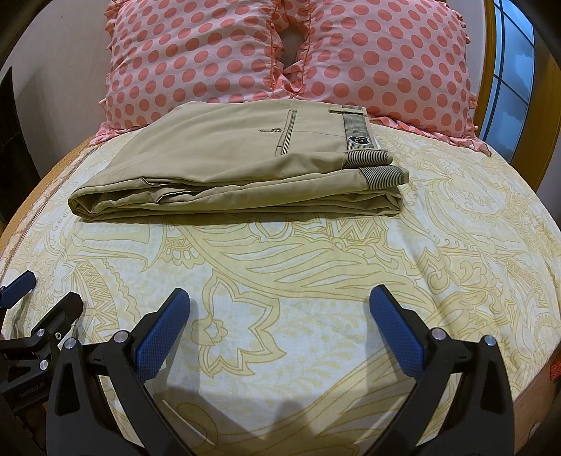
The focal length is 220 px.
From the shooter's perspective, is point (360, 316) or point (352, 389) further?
point (360, 316)

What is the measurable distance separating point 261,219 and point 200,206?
46mm

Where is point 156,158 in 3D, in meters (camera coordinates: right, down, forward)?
(-0.118, -0.067, 0.175)

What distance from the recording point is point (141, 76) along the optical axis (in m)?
0.30

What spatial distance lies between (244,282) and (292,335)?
0.04 meters

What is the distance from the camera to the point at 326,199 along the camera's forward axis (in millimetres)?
158

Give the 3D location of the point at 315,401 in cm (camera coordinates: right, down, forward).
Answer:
(1.7, 8.0, 7.5)

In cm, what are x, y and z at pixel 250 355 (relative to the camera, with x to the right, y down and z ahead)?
(-1.4, 6.2, 9.3)

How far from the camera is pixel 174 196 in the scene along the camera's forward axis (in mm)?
145

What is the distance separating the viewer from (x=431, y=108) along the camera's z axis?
288 mm

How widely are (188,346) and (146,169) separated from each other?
5.67 inches

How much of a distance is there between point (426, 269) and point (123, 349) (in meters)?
0.17

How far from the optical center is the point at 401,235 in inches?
5.66

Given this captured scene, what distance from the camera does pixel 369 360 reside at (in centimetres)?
8.7

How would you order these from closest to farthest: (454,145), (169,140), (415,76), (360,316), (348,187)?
(360,316)
(348,187)
(169,140)
(415,76)
(454,145)

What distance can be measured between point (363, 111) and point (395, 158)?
0.300 ft

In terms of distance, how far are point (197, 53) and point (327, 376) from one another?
19.27 inches

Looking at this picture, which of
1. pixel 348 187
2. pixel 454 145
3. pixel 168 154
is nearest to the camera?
pixel 348 187

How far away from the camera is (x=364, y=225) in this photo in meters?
0.15

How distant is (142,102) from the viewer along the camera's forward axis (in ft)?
1.08

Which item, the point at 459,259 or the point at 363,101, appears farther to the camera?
the point at 363,101

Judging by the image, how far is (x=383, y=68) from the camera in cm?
26.8

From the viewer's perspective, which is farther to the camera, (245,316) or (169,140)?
(169,140)
